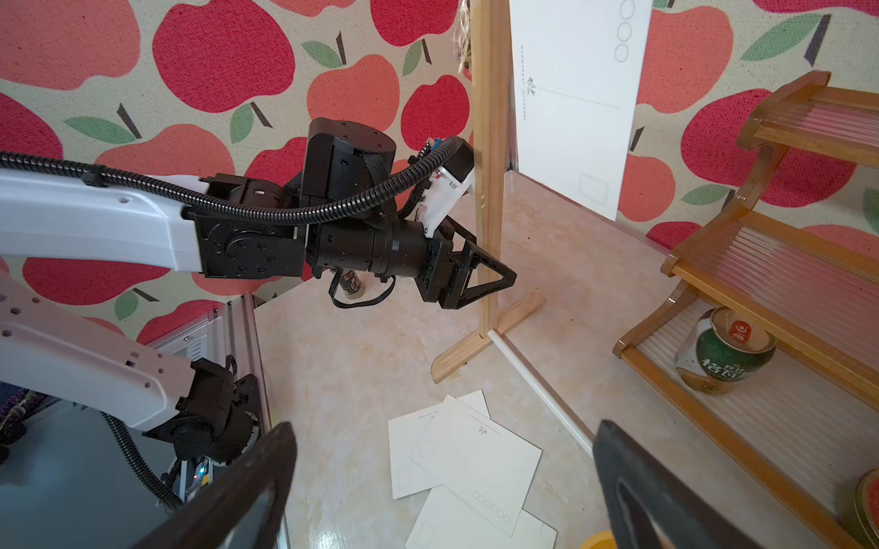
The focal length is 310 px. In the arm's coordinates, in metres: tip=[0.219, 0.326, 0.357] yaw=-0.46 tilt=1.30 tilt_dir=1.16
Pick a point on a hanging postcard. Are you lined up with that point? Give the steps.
Hanging postcard: pixel (570, 105)
Spot straight below the gripper: below the image
Offset right in the image ≈ 0.086 m
Offset up in the image ≈ 0.174 m
Image right, in the arm's axes = (cos(yaw), sin(yaw)) = (cos(-0.46), sin(-0.46)) = (0.896, -0.444)
Image up, in the arm's axes = (-sin(yaw), cos(yaw)) = (0.444, 0.896)
Move = offset right × image right + offset up × image up = 0.086 × (0.896, -0.444) + 0.174 × (0.444, 0.896) = (0.154, 0.118) m
Goal = tip + move = (0.219, 0.326) + (0.154, 0.118) = (0.373, 0.444) m
Length of the move = √(0.154² + 0.118²) = 0.194 m
Lined up (within 0.02 m)? 0.194 ≥ 0.02, so no
